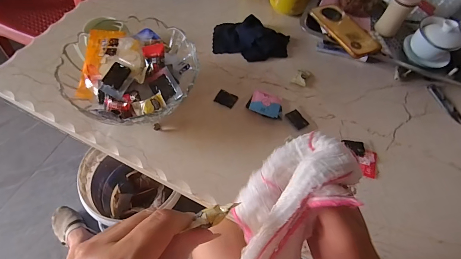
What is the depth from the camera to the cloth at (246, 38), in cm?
63.5
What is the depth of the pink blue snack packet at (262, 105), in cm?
55.0
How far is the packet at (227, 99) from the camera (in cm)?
56.4
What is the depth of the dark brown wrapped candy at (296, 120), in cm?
54.7
